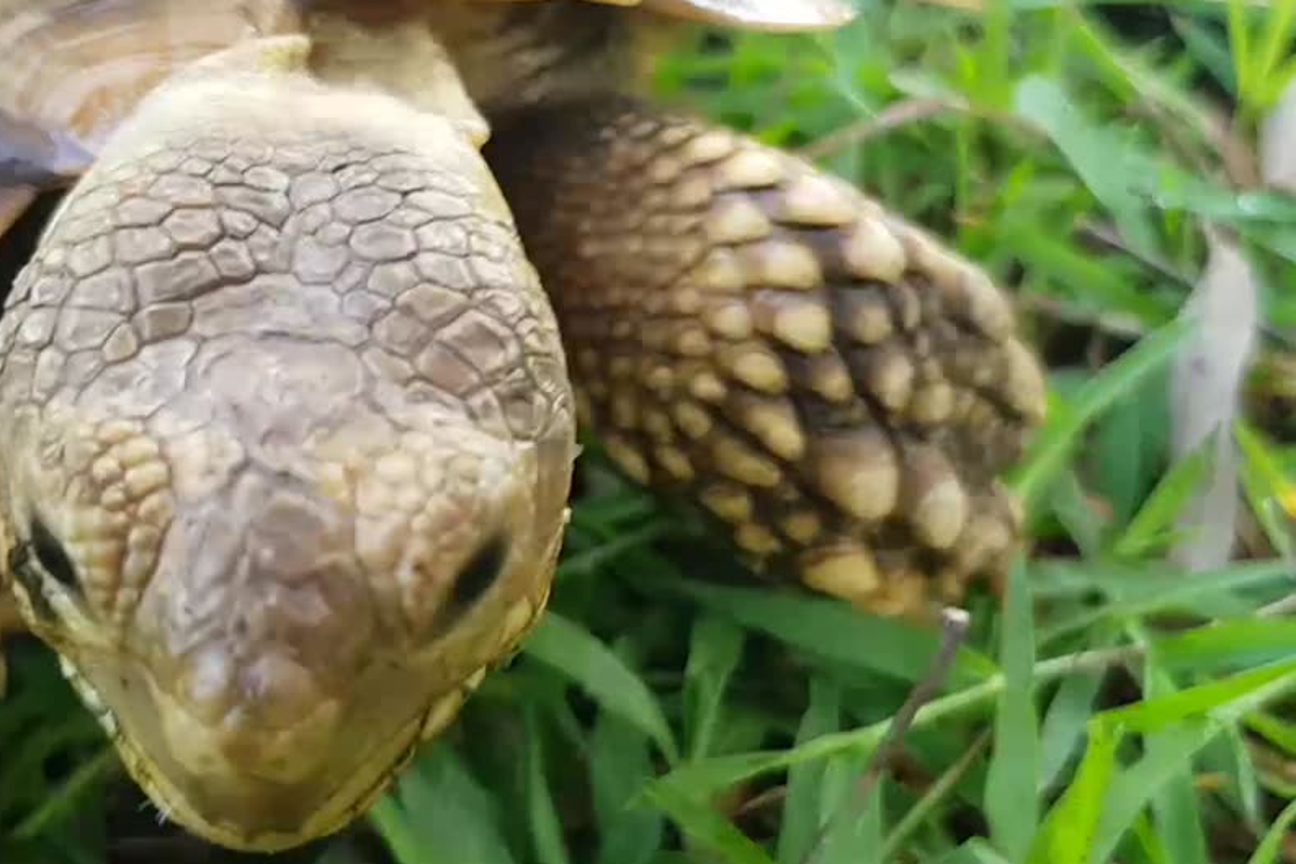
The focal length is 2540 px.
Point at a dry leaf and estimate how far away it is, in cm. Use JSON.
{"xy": [1211, 399], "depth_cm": 30.4}
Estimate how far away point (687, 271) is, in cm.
27.8
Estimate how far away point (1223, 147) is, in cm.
34.9
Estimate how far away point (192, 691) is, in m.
0.211
